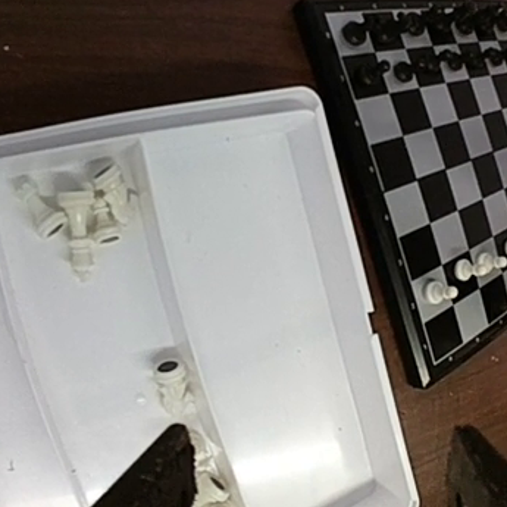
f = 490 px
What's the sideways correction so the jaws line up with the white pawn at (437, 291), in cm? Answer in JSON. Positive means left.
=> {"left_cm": -7.9}
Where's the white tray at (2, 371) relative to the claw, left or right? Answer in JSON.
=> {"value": "left"}
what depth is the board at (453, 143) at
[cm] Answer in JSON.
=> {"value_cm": 37.0}
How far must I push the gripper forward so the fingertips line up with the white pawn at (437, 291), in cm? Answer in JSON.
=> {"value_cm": 21.4}
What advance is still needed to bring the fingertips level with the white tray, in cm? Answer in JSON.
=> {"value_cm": 8.4}
